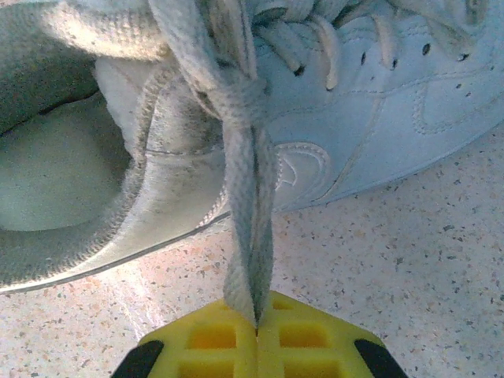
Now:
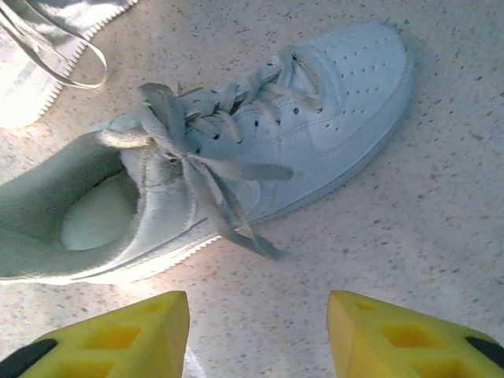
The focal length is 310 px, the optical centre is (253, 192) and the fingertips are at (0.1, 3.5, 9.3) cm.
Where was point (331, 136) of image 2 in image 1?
[454, 105]
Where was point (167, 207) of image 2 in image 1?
[183, 195]
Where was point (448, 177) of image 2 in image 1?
out of view
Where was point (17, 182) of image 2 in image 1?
out of view
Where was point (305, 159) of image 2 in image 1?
[403, 134]
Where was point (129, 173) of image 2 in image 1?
[110, 108]
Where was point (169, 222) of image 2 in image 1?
[180, 217]
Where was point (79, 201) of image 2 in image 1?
[12, 135]
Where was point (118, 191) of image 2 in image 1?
[82, 136]
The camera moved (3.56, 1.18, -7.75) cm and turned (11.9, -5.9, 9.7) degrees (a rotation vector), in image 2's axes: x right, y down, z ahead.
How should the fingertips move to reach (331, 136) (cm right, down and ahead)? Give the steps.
Match in image 1: (454, 105)
Lens distortion: small
Corrected for the turn = (454, 105) rotated by (-11.9, 5.9, -9.7) degrees = (478, 132)
Shift in x = 478 - 331 = 147 px
Pixels from centre = 478 - 253 = 225 px
Depth = (focal length · move right - pixels from centre · move ahead) / shift = (310 · 3.56 - 225 · (-7.75)) / 147 = (1103.6 - (-1743.75)) / 147 = 2847.35 / 147 = 19.4 cm
Right of the camera = (x - centre x) · depth / focal length = (331 - 253) · 19.4 / 310 = 4.9 cm
Down from the camera = (y - centre y) · depth / focal length = (136 - 192) · 19.4 / 310 = -3.5 cm
From the fingertips = (right, down, depth) - fingertips = (4.9, -3.5, 19.4) - (0.1, 3.5, 9.3) = (4.8, -7.0, 10.1) cm
If I closed now, would that point be between the fingertips? no
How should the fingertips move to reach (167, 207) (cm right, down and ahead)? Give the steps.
Match in image 1: (183, 195)
Lens distortion: small
Corrected for the turn = (183, 195) rotated by (-11.9, 5.9, -9.7) degrees = (221, 269)
Shift in y = 269 - 207 = 62 px
Pixels from centre = 269 - 192 = 77 px
Depth = (focal length · move down - pixels from centre · move ahead) / shift = (310 · 1.18 - 77 · (-7.75)) / 62 = (365.8 - (-596.75)) / 62 = 962.55 / 62 = 15.5 cm
Right of the camera = (x - centre x) · depth / focal length = (167 - 253) · 15.5 / 310 = -4.3 cm
Down from the camera = (y - centre y) · depth / focal length = (207 - 192) · 15.5 / 310 = 0.8 cm
From the fingertips = (right, down, depth) - fingertips = (-4.3, 0.8, 15.5) - (0.1, 3.5, 9.3) = (-4.4, -2.7, 6.2) cm
If I closed now, would that point be between the fingertips? no
